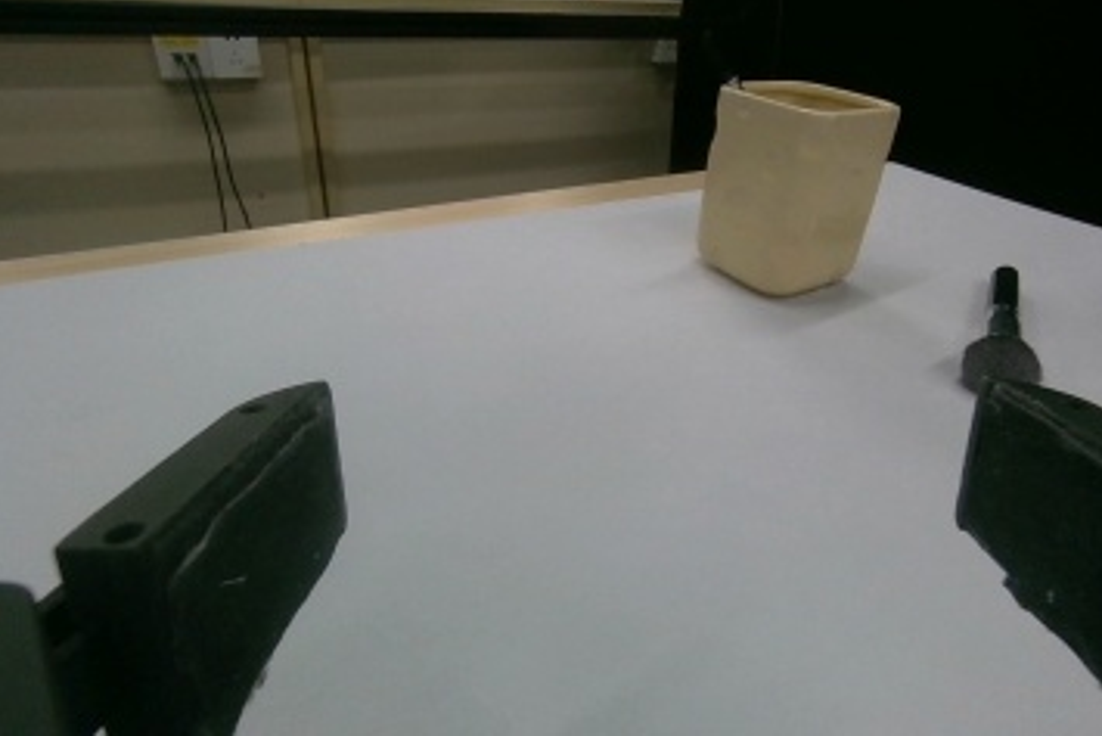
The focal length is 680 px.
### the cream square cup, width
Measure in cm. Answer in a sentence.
A grasp on the cream square cup requires a jaw opening of about 10.1 cm.

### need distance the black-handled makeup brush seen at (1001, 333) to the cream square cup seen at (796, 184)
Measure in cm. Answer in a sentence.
Taking depth into account, the black-handled makeup brush and the cream square cup are 12.9 cm apart.

